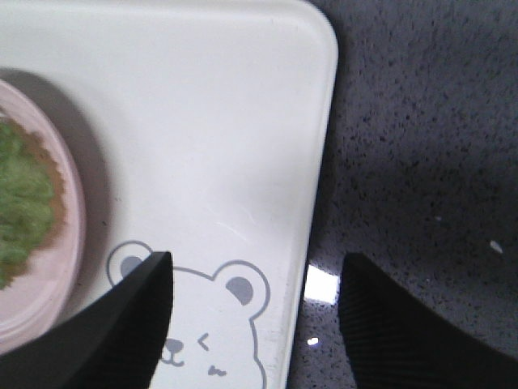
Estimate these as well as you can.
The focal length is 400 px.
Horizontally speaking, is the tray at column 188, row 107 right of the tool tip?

No.

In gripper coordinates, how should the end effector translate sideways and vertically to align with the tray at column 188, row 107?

0.041 metres left, 0.026 metres up.

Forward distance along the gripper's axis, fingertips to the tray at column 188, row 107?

0.143 metres.

